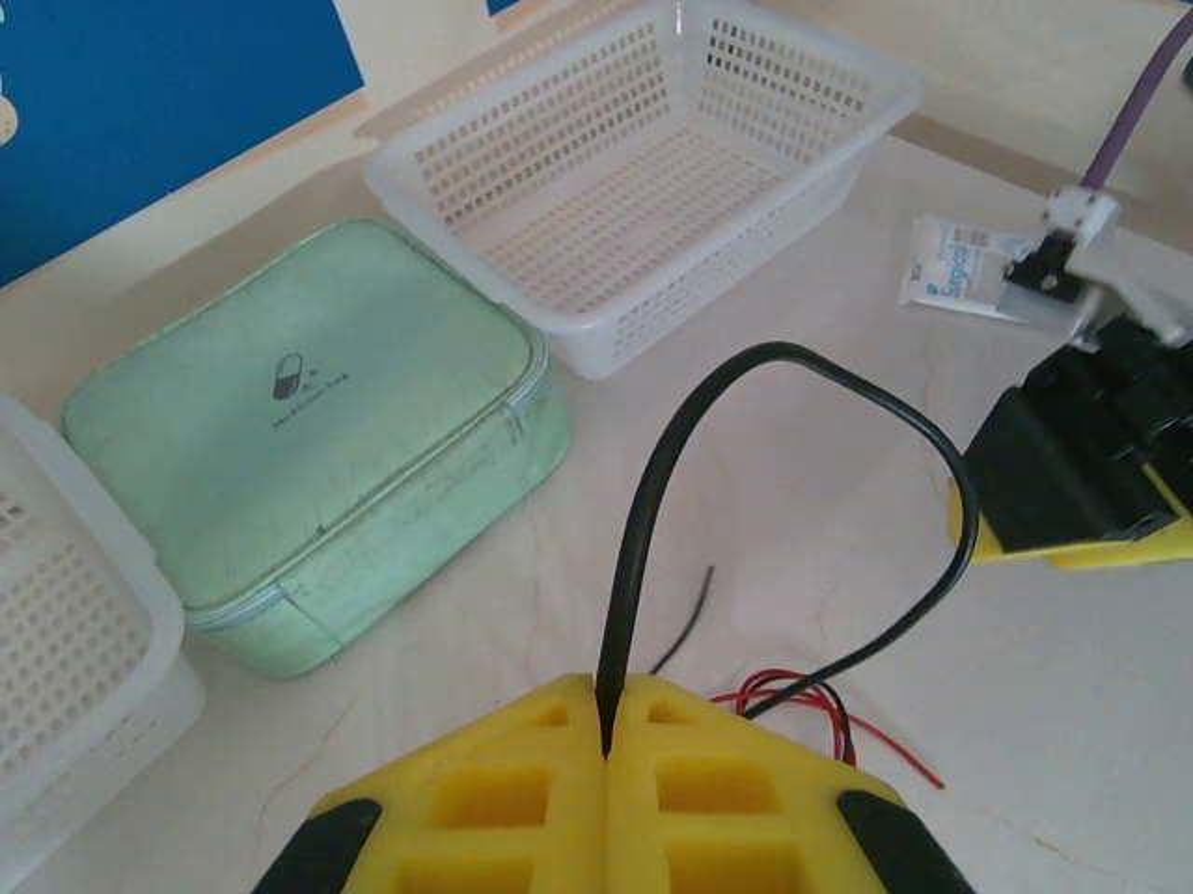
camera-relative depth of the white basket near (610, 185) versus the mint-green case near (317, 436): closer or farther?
farther

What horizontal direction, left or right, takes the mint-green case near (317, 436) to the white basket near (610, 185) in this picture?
right

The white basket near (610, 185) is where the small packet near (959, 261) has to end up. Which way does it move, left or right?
left

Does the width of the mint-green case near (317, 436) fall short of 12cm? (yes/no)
No.

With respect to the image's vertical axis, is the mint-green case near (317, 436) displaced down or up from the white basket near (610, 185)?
down

